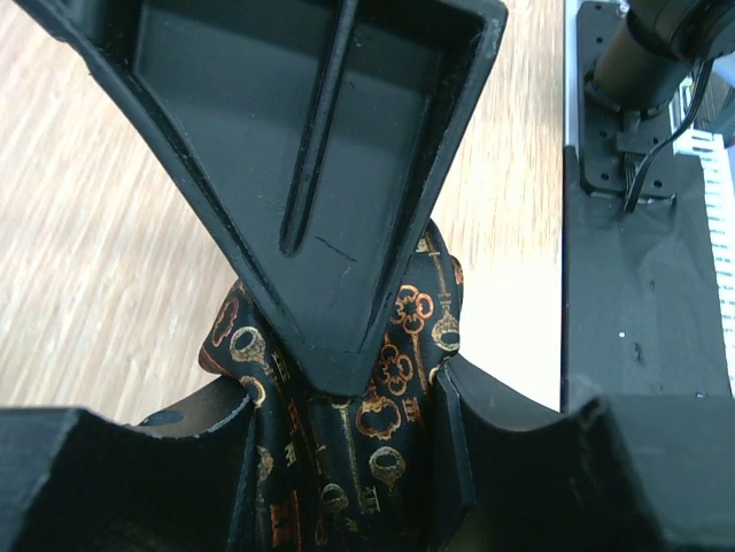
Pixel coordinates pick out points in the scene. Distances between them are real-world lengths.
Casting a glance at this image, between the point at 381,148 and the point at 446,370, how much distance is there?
0.161 ft

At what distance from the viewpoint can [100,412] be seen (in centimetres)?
28.4

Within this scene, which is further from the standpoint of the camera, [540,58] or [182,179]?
[540,58]

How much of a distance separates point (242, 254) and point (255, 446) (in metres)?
0.036

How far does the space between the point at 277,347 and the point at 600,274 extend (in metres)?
0.289

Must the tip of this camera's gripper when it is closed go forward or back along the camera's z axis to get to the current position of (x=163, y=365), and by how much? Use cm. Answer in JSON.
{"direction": "forward", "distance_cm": 14.6}

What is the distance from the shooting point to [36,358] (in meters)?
0.295

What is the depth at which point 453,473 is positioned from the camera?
0.076 meters

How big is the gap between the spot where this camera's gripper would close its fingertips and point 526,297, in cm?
20.2

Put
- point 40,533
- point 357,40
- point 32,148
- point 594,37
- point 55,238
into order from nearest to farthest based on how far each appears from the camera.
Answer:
point 40,533 → point 357,40 → point 55,238 → point 32,148 → point 594,37

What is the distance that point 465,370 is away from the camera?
3.91 inches

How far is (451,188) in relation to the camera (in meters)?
0.347

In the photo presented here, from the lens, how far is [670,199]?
34.1 centimetres

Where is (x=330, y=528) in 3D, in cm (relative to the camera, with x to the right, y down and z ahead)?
(-0.9, 5.8, 10.3)

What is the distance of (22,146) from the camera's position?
0.353 meters

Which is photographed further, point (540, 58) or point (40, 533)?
point (540, 58)

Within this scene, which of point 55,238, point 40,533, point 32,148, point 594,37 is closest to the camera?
point 40,533

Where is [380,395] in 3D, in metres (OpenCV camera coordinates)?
(0.003, 0.026, 0.101)

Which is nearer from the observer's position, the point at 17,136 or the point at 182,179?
the point at 182,179

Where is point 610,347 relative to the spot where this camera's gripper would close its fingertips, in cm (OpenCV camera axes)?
(16.5, 2.8, 15.1)

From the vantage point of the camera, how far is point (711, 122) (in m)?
0.372

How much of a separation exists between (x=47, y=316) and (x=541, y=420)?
34.2 centimetres

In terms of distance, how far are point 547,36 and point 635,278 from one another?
23.8 centimetres

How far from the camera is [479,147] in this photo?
36.1 cm

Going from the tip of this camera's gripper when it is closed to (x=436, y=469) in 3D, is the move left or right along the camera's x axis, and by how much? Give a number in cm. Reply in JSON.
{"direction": "right", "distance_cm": 1.7}

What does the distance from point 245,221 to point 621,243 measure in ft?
1.046

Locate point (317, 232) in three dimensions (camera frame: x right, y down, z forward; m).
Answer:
(-0.010, -0.009, 0.091)
